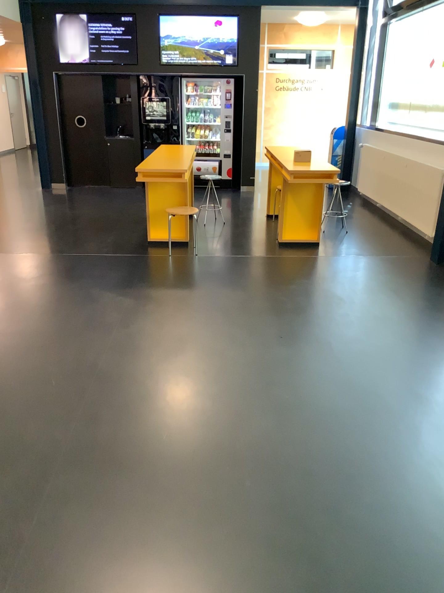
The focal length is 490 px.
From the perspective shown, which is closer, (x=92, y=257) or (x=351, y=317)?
(x=351, y=317)

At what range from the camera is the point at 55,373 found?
294 centimetres

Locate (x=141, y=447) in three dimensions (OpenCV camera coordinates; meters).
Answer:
(-0.38, 0.75, 2.35)

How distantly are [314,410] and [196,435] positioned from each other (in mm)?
657

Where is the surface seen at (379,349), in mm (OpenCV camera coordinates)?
(1054, 398, 3277)

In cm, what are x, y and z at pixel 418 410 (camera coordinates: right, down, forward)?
(106, 64, 264)

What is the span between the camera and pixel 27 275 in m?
4.48

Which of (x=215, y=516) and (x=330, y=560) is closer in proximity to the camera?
(x=330, y=560)

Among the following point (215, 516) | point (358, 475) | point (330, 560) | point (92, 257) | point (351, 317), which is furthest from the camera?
point (92, 257)

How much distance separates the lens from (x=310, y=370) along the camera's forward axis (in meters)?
3.02

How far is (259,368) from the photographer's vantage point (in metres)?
3.05

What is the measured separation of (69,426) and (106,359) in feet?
2.28

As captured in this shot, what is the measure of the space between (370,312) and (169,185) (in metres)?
2.34

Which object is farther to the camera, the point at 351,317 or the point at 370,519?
the point at 351,317

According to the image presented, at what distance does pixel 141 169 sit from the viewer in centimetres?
493

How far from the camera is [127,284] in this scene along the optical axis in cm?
431

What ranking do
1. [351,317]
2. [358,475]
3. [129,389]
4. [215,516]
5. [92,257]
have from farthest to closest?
1. [92,257]
2. [351,317]
3. [129,389]
4. [358,475]
5. [215,516]

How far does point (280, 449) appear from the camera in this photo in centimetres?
234

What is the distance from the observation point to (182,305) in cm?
393

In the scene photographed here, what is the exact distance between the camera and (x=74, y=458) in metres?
2.26

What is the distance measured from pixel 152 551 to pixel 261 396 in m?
1.13

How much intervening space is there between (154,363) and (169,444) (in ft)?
2.58

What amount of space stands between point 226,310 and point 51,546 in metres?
2.28
